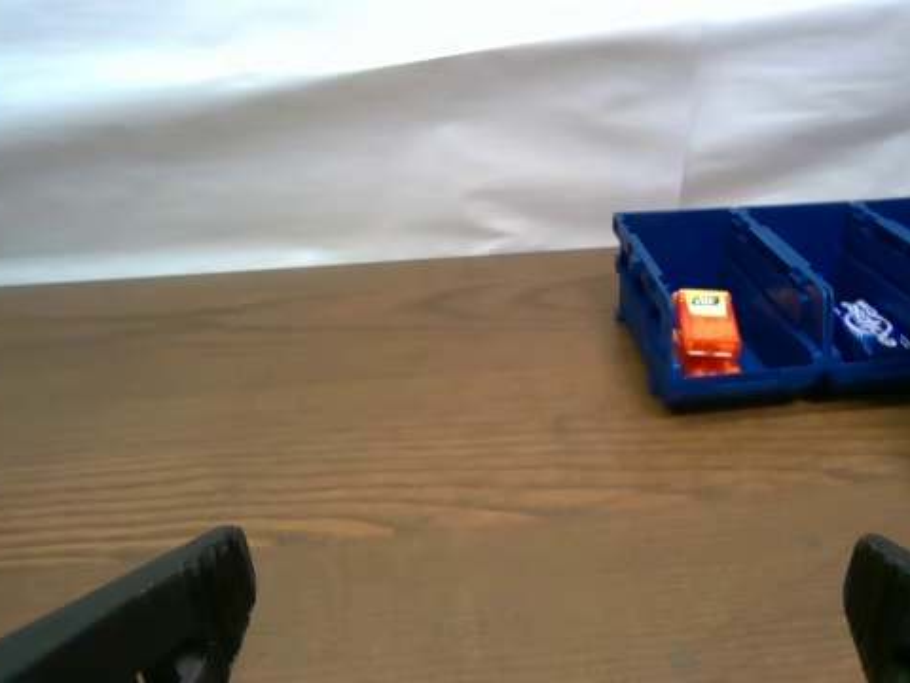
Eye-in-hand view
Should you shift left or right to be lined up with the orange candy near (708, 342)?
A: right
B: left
A
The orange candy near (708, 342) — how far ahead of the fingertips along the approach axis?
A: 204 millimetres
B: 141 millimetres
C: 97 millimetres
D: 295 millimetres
D
